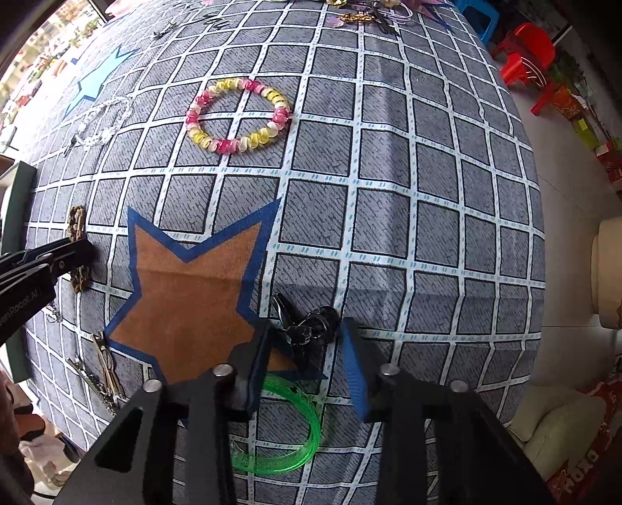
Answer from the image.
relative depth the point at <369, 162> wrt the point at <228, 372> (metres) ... 0.057
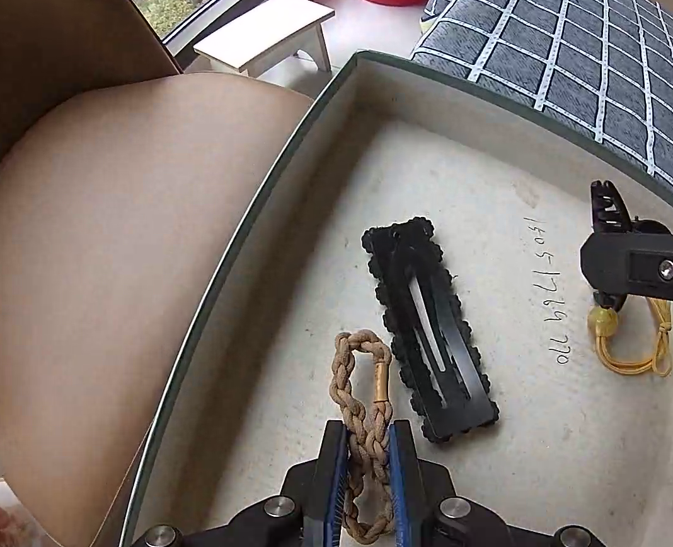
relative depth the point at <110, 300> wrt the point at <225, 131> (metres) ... -0.052
